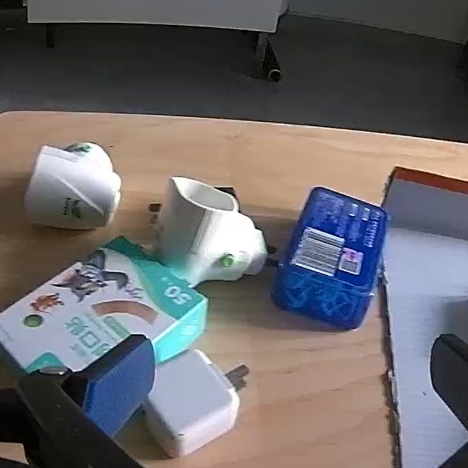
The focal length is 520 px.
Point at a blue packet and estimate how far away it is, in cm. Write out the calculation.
Location: (329, 268)
Edge pixels: (288, 243), (379, 274)
Size in the image = sqrt((379 - 288)^2 + (274 - 243)^2) = 96 px
Real size: about 5.6 cm
Depth = focal length * real size / size in the image = 520 * 5.6 / 96 = 30.3 cm
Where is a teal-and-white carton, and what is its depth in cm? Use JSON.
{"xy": [118, 293], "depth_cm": 25.1}
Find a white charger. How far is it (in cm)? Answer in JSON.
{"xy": [191, 406], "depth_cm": 21.7}
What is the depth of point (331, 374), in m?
0.277
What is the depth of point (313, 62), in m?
1.445
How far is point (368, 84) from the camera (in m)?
1.418
